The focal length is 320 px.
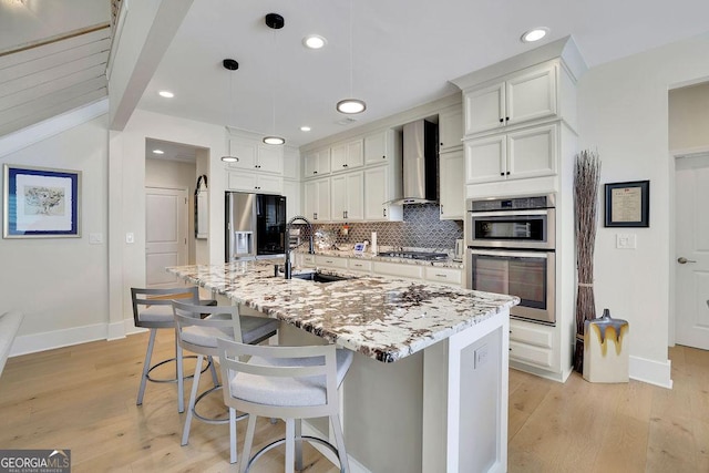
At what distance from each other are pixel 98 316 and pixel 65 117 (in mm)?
2139

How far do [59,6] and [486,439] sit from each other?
5.81 metres

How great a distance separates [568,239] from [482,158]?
3.28 ft

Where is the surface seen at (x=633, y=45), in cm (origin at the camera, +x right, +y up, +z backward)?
(216, 148, -251)

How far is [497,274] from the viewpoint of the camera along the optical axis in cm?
290

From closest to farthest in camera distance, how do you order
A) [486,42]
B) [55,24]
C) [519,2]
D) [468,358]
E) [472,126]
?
[468,358]
[519,2]
[486,42]
[472,126]
[55,24]

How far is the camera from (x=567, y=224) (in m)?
2.68

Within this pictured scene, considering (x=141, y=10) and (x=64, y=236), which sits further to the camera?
(x=64, y=236)

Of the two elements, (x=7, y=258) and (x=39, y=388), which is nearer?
(x=39, y=388)

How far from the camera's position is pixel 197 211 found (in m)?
5.34

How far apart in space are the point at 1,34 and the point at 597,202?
632 centimetres

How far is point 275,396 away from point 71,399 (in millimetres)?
2267

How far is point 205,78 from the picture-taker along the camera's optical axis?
3.03 m

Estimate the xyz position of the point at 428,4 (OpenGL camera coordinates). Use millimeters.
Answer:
(471, 1480, -2062)

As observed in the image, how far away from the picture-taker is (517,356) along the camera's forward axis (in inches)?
109

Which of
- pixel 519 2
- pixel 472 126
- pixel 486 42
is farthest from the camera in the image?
pixel 472 126

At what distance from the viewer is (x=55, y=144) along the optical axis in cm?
334

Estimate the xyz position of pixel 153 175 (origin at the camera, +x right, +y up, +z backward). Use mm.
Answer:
(-3830, 1161, -6148)

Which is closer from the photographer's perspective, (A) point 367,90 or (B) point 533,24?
(B) point 533,24

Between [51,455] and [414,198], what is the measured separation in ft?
11.9

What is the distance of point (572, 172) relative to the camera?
2770 millimetres

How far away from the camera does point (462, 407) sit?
1244 mm

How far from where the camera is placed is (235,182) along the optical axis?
4590 mm
